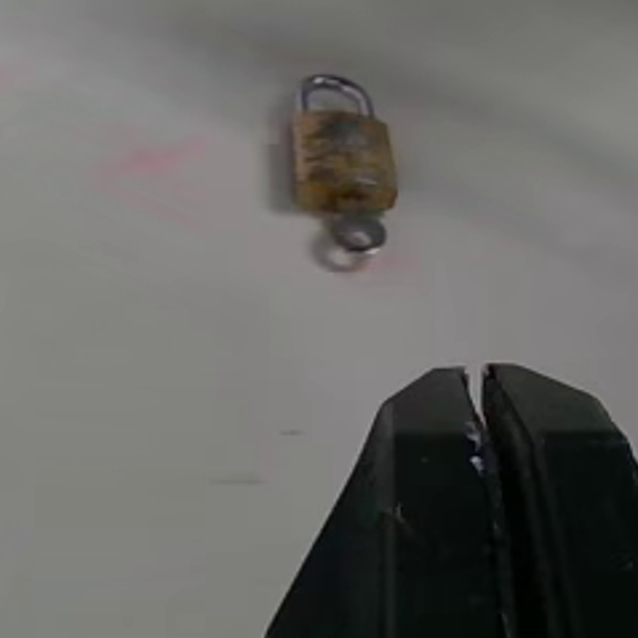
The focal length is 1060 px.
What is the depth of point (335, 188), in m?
0.231
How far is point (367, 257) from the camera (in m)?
0.233
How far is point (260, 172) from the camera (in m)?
0.243
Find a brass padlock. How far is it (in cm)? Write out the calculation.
Location: (343, 156)
Edge pixels: (294, 146), (391, 146)
Size in the image = 391 − 294 = 97 px
Actual size ≈ 2.2 cm
Depth = focal length × actual size / size in the image = 1060 × 2.2 / 97 = 24.0 cm
